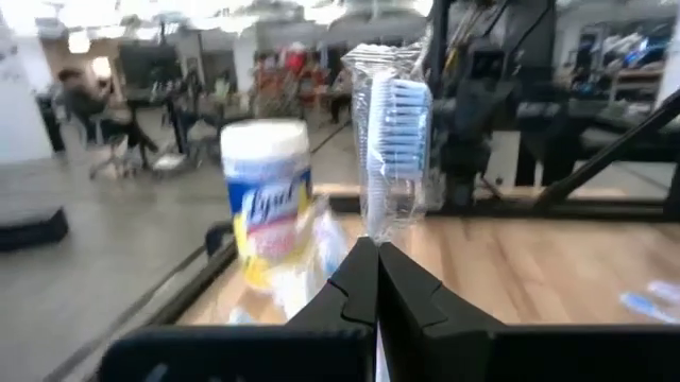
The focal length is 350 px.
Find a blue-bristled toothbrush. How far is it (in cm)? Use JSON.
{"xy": [397, 137], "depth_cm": 8.9}
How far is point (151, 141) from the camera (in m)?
3.859
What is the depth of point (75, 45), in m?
3.854
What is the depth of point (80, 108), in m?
3.669
